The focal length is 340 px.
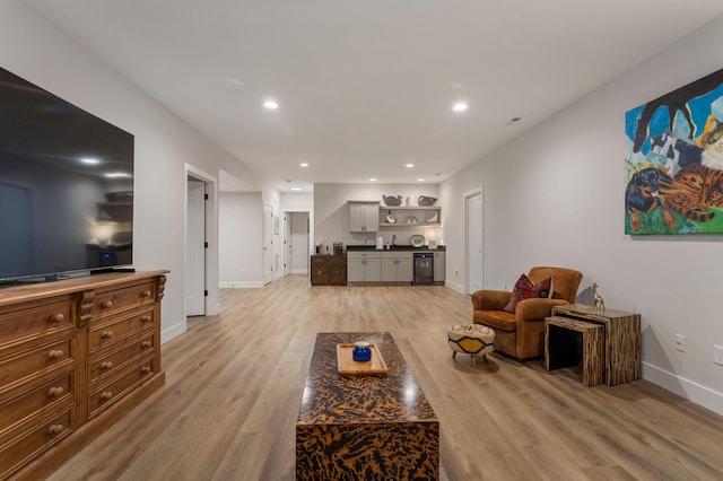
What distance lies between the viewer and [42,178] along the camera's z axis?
1971 mm

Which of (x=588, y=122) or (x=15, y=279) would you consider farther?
(x=588, y=122)

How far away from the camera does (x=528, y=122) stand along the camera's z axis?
4.30 m

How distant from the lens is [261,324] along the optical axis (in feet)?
15.3

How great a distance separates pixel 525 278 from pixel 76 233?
12.7ft

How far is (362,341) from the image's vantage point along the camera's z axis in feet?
7.86

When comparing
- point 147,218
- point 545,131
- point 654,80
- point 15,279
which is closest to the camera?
point 15,279

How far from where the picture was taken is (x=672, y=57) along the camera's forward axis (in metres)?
2.59

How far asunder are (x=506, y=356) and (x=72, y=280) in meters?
3.61

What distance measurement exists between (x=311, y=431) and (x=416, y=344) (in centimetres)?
253

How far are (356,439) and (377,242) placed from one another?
7.21 meters

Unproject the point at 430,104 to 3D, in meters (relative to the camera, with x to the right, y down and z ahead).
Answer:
(0.75, -1.46, 3.68)

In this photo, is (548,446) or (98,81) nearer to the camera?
(548,446)

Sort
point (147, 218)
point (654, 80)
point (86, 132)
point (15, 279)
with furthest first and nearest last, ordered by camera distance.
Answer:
1. point (147, 218)
2. point (654, 80)
3. point (86, 132)
4. point (15, 279)

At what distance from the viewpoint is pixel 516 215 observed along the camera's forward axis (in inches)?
194

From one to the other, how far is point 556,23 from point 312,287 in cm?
688

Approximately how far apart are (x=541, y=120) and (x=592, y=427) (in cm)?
348

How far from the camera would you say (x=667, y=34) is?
8.05 feet

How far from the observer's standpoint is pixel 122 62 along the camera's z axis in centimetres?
283

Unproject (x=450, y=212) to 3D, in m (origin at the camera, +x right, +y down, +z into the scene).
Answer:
(2.10, -0.66, 8.12)

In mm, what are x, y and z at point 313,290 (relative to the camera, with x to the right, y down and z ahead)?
(-1076, 1126, 7672)

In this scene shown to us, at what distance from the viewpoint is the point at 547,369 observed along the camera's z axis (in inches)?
119

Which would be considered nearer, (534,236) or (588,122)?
(588,122)
